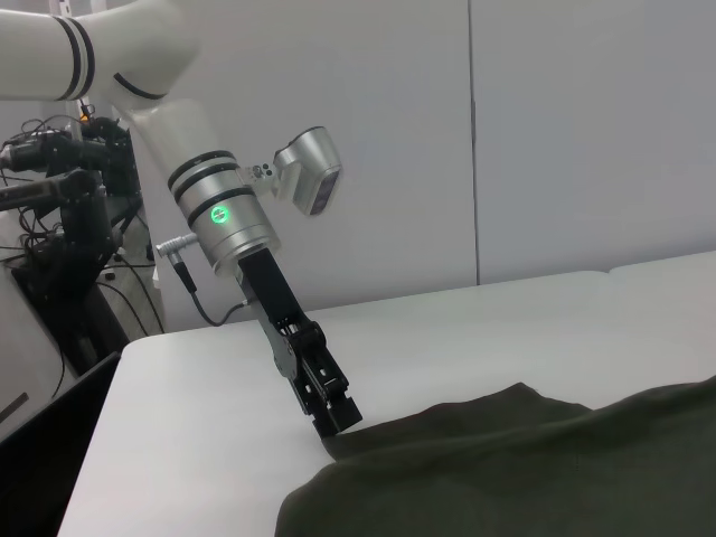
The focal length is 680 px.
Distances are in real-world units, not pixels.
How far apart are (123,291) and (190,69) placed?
1.248 m

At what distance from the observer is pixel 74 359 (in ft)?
5.573

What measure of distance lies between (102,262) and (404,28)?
3.363ft

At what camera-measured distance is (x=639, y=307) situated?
2.424ft

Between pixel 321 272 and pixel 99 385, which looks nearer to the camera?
pixel 99 385

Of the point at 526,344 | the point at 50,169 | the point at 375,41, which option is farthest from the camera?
the point at 50,169

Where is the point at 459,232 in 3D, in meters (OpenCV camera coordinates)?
(0.122, -0.051, 0.869)

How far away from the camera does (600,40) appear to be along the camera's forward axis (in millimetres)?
826

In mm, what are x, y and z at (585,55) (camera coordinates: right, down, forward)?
(268, -262, 829)

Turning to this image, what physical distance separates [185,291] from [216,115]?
0.706ft

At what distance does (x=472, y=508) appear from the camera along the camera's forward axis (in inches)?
16.99

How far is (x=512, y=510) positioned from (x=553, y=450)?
7.2 centimetres

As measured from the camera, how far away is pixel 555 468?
0.464m

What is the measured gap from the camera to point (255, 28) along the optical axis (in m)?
0.764

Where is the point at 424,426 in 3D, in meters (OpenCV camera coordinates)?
(0.048, 0.123, 0.539)

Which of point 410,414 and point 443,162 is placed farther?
point 443,162

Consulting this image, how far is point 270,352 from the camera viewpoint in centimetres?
71.5

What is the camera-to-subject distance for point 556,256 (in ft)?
2.951

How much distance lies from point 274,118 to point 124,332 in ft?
4.025

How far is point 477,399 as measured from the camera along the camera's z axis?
57.1cm

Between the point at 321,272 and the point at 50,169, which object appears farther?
the point at 50,169

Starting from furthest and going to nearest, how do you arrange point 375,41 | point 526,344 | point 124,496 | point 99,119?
point 99,119, point 375,41, point 526,344, point 124,496

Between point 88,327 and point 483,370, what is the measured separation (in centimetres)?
134.7
